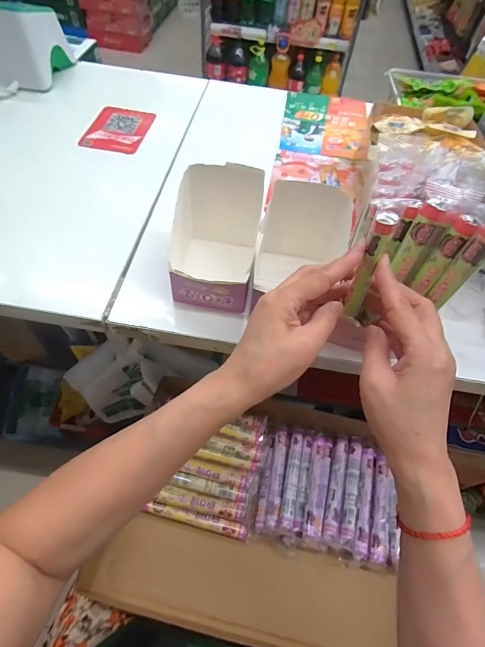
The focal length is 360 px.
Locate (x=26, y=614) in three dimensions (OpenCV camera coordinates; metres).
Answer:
(-0.135, 0.182, 0.225)

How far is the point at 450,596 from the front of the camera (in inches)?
9.15

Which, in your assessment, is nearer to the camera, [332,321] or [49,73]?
[332,321]

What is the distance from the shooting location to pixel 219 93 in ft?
2.206

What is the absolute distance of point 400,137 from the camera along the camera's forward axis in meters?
0.445

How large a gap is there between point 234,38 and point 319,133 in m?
1.652

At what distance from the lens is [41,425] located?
3.354ft

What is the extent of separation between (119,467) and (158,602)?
29.7 centimetres

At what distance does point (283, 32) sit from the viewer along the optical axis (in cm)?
182.1

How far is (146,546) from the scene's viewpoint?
465mm

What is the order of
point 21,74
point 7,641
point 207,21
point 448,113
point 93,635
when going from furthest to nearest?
point 207,21
point 21,74
point 448,113
point 93,635
point 7,641

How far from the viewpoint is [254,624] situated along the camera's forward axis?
1.415 feet

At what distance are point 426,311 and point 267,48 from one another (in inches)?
83.33

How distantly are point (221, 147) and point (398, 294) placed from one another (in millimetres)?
478

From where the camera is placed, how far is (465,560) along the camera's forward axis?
0.773ft

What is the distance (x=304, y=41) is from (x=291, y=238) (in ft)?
6.429

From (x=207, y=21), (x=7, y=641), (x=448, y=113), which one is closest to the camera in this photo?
(x=7, y=641)

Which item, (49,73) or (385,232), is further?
(49,73)

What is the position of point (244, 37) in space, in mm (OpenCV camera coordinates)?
(8, -1452, 1824)

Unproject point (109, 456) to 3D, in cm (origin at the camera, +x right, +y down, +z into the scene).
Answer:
(-9.9, 9.9, 26.7)

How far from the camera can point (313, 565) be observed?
1.542 ft

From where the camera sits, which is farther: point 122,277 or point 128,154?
point 128,154

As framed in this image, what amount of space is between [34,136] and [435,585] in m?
0.720
